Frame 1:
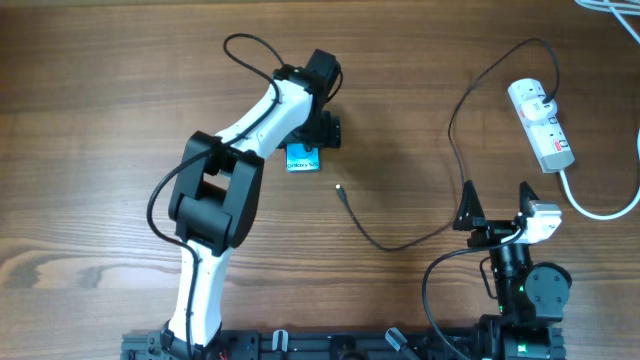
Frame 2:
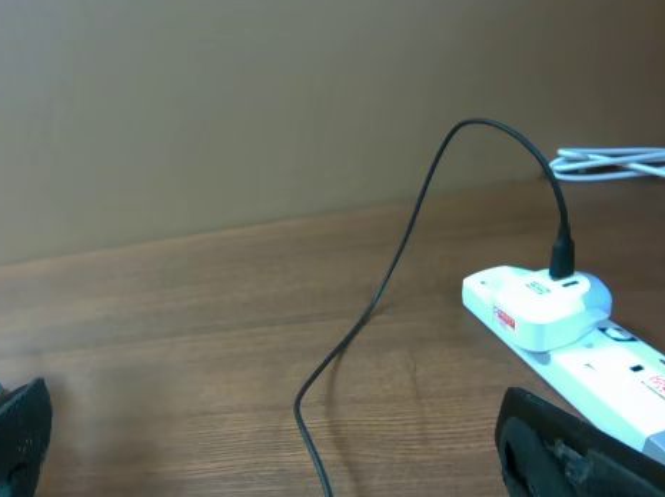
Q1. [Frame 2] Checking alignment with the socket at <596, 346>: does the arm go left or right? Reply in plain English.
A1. Measured against the claw, the socket at <596, 346> lies right.

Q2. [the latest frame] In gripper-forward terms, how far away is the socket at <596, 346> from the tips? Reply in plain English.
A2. The approach-axis offset between the TCP and the socket at <596, 346> is 16.7 centimeters.

